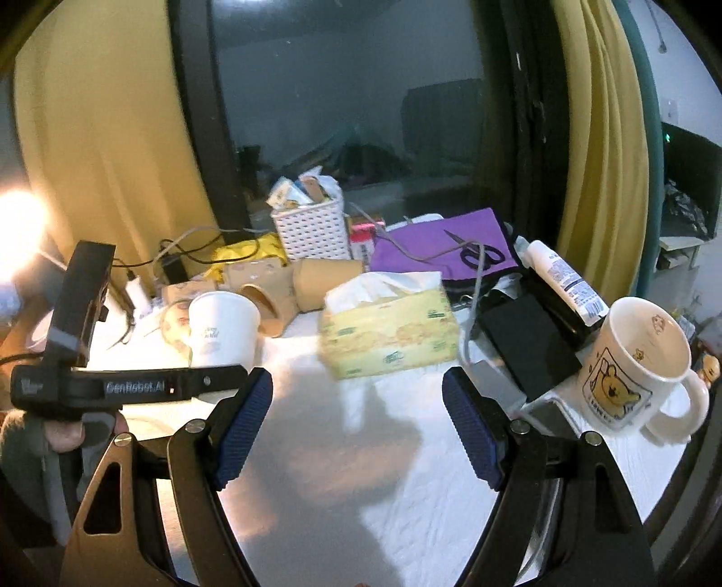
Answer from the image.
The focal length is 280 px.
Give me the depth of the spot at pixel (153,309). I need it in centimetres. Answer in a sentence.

Its depth is about 39.3 centimetres.

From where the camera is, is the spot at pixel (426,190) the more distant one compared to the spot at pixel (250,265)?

yes

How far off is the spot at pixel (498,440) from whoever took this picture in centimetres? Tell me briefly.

About 6.5 centimetres from the camera.

